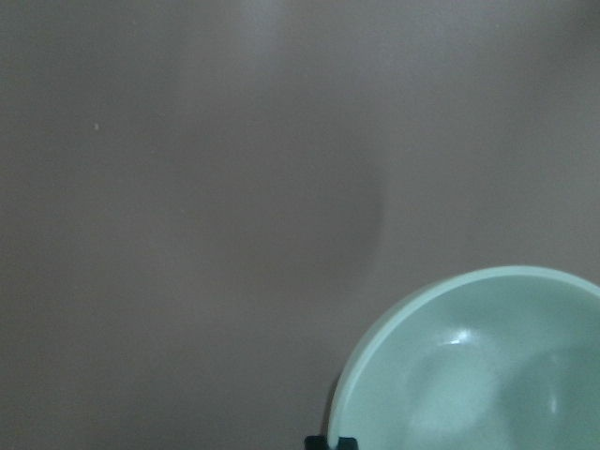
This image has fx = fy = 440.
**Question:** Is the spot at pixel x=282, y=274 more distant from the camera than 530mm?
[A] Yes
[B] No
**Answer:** [B] No

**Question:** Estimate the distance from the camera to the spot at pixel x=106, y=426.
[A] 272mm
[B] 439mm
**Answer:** [A] 272mm

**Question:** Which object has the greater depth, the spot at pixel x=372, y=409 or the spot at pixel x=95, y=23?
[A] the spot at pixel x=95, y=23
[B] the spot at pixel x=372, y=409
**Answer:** [A] the spot at pixel x=95, y=23

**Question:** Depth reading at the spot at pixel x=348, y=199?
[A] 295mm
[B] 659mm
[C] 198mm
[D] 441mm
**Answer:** [A] 295mm

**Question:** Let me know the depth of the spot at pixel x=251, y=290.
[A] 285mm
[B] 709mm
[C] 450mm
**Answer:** [A] 285mm

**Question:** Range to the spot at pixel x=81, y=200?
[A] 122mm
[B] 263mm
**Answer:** [B] 263mm

